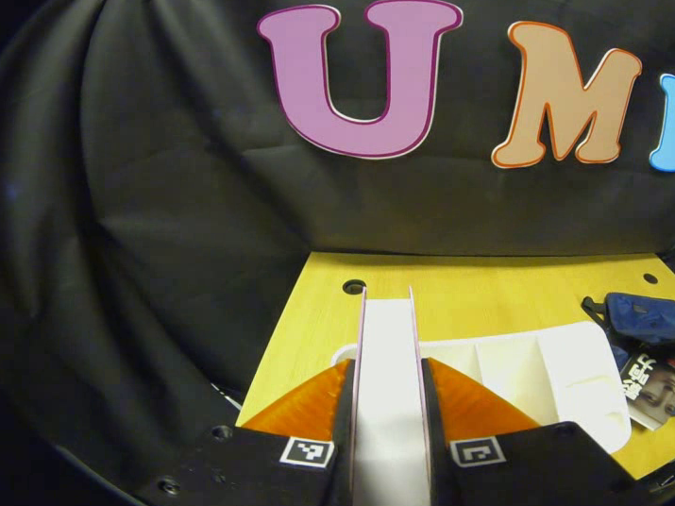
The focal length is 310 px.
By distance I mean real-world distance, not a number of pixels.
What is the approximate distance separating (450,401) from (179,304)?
2.162 ft

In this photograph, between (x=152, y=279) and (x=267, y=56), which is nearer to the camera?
(x=267, y=56)

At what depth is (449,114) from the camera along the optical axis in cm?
40.0

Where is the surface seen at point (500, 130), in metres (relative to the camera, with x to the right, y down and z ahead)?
(0.259, -0.225, 0.400)

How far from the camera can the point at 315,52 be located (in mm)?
353

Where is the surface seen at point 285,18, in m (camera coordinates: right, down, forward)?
(-0.101, -0.387, 0.315)

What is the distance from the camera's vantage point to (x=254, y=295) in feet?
2.337

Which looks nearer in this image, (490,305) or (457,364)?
(457,364)

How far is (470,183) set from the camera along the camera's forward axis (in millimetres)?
502

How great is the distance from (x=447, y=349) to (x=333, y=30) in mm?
507

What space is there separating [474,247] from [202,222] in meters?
0.603

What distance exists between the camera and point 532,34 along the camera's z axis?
255 millimetres

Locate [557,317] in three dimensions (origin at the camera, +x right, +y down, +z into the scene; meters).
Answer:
(0.457, 0.170, 0.507)

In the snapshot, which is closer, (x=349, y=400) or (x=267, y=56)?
(x=349, y=400)

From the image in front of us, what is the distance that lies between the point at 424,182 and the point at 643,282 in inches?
29.58

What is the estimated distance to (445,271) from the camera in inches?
26.84

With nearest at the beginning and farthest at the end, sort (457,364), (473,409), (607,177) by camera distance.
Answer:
(473,409)
(457,364)
(607,177)

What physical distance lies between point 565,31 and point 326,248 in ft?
2.364

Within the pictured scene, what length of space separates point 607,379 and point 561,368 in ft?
0.241

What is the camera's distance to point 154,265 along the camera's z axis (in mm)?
554

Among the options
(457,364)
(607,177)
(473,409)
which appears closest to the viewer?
(473,409)

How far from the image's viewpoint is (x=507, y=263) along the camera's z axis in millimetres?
684

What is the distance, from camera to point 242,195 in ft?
1.964
